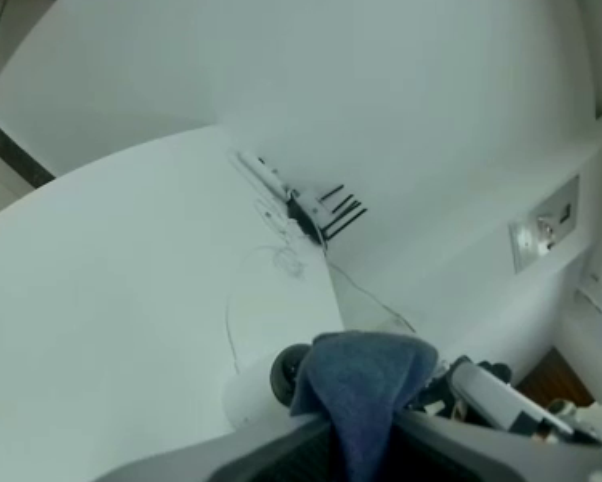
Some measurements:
> Determine whether point (x=219, y=408) is located at a distance greater than 400 millimetres from the camera. True or false?
false
> quick check: point (x=318, y=150) or the cloth at (x=362, y=408) closer to cam? Tell me briefly.
The cloth at (x=362, y=408) is closer.
> Out of point (x=424, y=420) and point (x=166, y=113), which one is the farther away? Tell me briefly.
It's point (x=166, y=113).
> Quick one: depth of point (x=169, y=102) (millimeters)? Tell me briefly.
I'd estimate 843 millimetres.
